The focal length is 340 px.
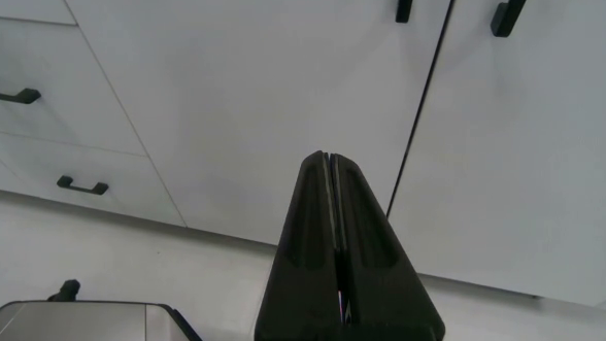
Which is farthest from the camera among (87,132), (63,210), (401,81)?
(63,210)

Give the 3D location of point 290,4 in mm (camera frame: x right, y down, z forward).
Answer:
(-12, -165, 339)

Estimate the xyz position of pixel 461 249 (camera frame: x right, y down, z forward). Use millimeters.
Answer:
(294, 148, 623)

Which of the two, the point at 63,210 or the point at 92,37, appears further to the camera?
the point at 63,210

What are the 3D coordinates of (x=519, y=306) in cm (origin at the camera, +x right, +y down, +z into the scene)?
(48.6, 30.5, 74.7)

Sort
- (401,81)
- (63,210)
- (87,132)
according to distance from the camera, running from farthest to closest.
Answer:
(63,210) → (87,132) → (401,81)

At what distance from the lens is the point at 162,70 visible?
0.427 m

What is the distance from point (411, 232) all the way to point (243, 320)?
39.8 cm

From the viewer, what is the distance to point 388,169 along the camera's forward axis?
0.497m

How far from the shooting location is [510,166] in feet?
1.467

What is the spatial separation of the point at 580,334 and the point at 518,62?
70.3 cm

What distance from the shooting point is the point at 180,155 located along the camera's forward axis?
556mm

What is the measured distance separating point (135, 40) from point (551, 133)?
50.4 cm

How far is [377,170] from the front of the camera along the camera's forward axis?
503mm

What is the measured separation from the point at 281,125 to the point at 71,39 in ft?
0.914

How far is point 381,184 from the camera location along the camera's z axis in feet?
1.717

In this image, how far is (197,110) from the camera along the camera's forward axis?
1.544 feet

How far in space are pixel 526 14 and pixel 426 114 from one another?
0.138m

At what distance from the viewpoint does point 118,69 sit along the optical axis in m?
0.439

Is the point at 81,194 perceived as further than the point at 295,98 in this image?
Yes

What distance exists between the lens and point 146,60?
0.420 meters

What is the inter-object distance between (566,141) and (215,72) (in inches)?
16.95

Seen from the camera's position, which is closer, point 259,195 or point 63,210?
point 259,195
